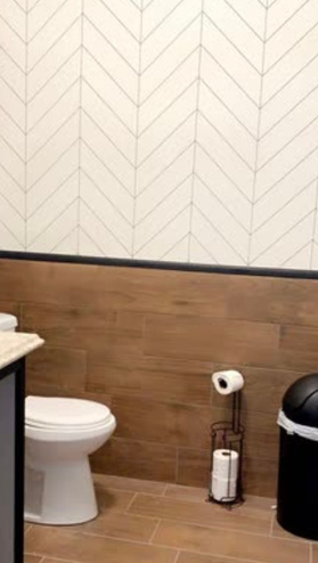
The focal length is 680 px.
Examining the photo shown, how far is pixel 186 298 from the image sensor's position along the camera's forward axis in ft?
10.2

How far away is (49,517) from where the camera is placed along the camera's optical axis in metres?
2.74

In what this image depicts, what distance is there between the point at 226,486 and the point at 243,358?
0.57 meters

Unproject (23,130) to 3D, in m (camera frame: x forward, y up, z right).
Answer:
(3.18, 0.70, -0.63)

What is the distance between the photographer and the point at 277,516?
9.45ft

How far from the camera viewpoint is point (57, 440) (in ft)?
8.58

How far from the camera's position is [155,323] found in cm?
314

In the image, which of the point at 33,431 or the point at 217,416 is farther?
the point at 217,416

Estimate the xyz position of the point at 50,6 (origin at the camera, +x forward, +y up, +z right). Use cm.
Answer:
(309, 123, -48)

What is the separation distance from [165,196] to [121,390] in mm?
926

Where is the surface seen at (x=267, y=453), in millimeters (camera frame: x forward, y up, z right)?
(3073, -775, 489)

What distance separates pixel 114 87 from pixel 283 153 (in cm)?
80

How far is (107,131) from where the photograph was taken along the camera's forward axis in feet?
10.2

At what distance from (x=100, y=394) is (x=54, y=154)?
1.15 meters

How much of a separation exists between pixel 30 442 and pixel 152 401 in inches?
28.1

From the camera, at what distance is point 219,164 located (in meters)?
3.03

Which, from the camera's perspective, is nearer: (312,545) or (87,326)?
(312,545)

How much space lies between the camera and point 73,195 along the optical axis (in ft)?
10.4

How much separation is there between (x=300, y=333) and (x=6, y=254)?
142cm

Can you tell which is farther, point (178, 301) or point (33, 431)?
point (178, 301)

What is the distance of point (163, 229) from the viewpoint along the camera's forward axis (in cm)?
312
